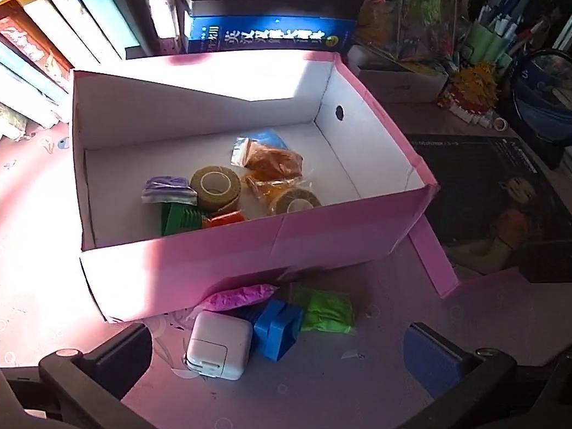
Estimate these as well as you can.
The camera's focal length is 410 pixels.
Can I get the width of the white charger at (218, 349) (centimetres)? 4.5
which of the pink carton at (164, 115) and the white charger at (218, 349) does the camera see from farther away pink carton
